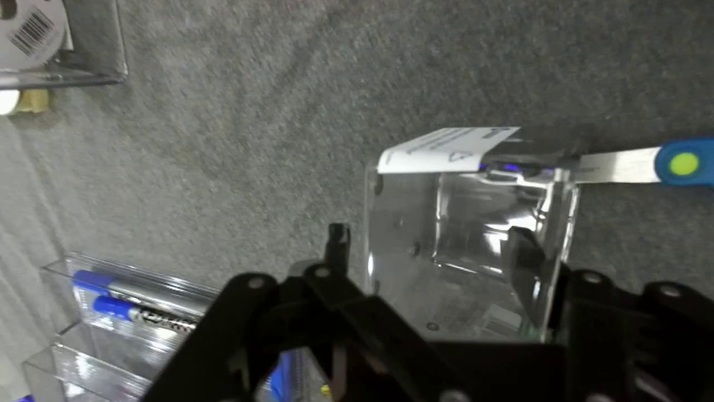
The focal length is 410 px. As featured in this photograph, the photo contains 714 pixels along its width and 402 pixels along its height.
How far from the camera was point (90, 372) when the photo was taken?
1.296 feet

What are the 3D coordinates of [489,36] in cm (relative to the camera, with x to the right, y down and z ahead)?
(6.6, -8.3, 20.5)

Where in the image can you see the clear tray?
[463,224]

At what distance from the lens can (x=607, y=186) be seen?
202 millimetres

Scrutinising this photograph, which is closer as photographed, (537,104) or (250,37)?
(537,104)

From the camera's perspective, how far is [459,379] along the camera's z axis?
0.240 feet

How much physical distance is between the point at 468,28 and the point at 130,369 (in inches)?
16.32

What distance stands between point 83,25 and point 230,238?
18.8 centimetres

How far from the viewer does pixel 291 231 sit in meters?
0.291

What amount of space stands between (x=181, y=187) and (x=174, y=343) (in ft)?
0.464

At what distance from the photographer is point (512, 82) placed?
0.679 feet

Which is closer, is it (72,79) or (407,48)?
(407,48)

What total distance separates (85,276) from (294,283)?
34.4 centimetres

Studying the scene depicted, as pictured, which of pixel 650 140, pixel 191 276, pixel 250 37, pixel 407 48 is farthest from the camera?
pixel 191 276

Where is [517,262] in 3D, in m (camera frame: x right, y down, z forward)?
(0.060, 0.022, 0.154)

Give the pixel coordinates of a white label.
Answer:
(446, 151)

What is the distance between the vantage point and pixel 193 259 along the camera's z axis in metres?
0.340

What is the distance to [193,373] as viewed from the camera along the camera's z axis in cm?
8.2

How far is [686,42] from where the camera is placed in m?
0.176
